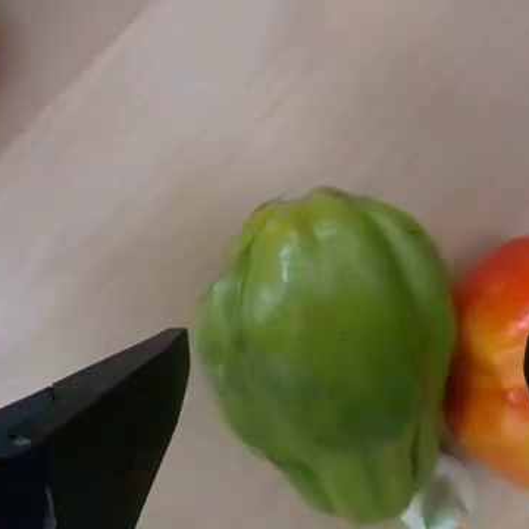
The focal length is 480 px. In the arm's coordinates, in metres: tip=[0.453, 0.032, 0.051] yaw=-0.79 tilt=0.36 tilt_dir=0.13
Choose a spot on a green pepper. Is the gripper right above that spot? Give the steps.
Green pepper: at (328, 368)
Spot straight below the gripper: (358, 350)
Gap right in the image: about -0.007 m
Gap up in the image: about -0.004 m
Image right, in the arm's axes = (cos(yaw), sin(yaw)) = (cos(-0.79), sin(-0.79)) = (0.704, -0.710)
Image up, in the arm's axes = (-sin(yaw), cos(yaw)) = (0.710, 0.704)
Move = gap right * image right + gap up * image up = -0.007 * (0.704, -0.710) + (-0.004) * (0.710, 0.704) = (-0.008, 0.002) m
Target = tip + move = (0.453, 0.032) + (-0.008, 0.002) = (0.445, 0.034) m
Length of the move = sqrt((-0.008)^2 + 0.002^2) = 0.008 m
Lined up (within 0.02 m)? 0.008 < 0.02, so yes
